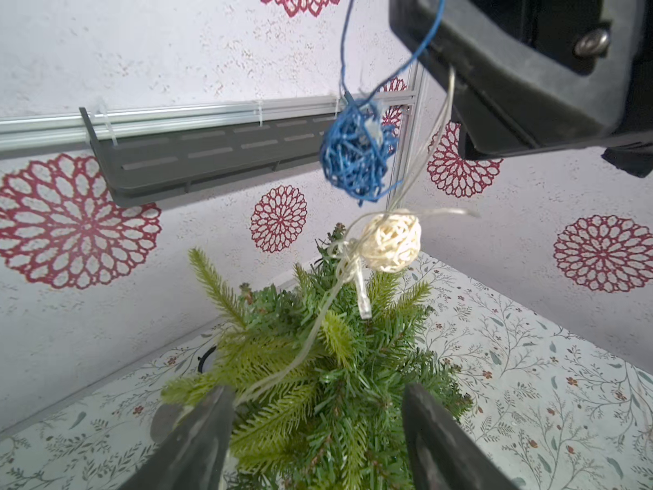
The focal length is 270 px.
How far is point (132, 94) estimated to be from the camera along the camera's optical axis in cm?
38.9

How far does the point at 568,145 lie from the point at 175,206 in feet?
1.777

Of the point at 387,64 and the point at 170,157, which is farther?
the point at 387,64

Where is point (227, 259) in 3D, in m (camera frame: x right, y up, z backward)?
(-0.222, -0.031, -0.614)

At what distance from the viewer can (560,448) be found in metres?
0.447

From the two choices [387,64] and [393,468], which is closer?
[393,468]

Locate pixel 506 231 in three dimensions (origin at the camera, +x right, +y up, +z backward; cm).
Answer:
(50.1, 3.6, -76.5)

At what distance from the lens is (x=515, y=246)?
761 millimetres

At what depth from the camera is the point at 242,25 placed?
1.421 ft

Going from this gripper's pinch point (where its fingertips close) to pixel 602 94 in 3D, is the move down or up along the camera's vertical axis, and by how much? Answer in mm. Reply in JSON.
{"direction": "up", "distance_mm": 88}

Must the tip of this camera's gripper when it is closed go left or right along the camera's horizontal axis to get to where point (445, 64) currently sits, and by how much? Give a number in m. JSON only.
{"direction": "right", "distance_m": 0.035}

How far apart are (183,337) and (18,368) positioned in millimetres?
251

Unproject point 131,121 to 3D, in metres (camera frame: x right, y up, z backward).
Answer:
(-0.275, 0.163, -0.382)

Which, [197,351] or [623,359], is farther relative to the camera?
[623,359]

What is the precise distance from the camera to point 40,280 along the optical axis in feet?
1.383

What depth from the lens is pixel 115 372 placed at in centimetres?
53.4

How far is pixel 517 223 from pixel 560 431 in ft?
1.505

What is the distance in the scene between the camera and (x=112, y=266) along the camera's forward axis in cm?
47.5

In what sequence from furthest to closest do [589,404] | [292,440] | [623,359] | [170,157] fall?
1. [623,359]
2. [589,404]
3. [170,157]
4. [292,440]

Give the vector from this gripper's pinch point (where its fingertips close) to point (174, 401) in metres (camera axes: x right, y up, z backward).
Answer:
(-0.092, -0.040, -0.072)

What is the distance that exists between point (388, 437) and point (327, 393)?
52 millimetres

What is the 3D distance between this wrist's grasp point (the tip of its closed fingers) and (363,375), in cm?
10.4

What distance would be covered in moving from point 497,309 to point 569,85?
2.400ft

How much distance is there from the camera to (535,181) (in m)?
0.682

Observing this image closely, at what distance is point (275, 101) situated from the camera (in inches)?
19.98

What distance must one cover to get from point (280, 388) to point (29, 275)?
1.539 ft

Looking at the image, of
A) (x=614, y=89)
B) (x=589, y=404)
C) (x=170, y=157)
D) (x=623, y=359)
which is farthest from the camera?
(x=623, y=359)
